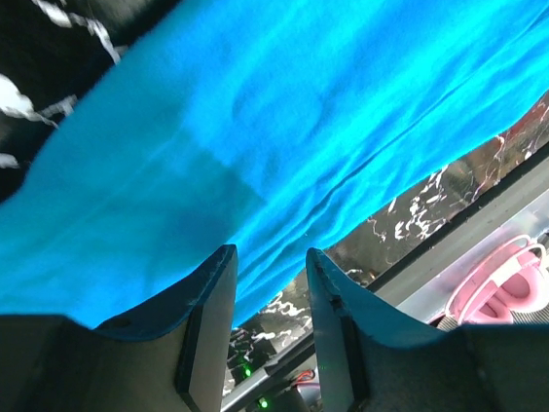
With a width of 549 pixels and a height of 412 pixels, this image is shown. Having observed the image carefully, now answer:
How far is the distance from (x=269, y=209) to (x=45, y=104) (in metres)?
0.092

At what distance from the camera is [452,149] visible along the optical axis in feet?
0.645

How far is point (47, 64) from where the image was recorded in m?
0.088

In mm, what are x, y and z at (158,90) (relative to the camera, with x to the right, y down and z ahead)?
(-31, -31, 100)

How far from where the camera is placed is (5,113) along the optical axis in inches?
3.57

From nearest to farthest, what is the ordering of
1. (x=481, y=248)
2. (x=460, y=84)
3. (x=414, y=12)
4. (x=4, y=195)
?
(x=4, y=195), (x=414, y=12), (x=460, y=84), (x=481, y=248)

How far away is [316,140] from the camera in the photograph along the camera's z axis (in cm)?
14.2

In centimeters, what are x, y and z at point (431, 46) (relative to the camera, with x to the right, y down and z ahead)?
(5.9, -6.0, 14.1)

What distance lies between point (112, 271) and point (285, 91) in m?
0.096

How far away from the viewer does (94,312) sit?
160 mm

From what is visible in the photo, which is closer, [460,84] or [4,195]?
[4,195]

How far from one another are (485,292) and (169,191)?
57.4 centimetres

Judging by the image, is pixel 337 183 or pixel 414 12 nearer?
pixel 414 12

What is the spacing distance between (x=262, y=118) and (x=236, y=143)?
0.012 meters

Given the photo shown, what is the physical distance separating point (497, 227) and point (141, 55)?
503mm

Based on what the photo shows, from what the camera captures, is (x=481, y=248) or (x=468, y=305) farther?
(x=468, y=305)

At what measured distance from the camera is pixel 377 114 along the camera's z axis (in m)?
0.156

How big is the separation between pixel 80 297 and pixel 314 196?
4.22 inches

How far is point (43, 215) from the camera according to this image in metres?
0.110

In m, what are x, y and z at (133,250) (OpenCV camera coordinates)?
(-0.054, 0.017, 0.145)

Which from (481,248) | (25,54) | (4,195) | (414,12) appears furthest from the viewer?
(481,248)

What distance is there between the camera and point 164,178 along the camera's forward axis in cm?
12.5

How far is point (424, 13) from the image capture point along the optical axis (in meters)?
0.128
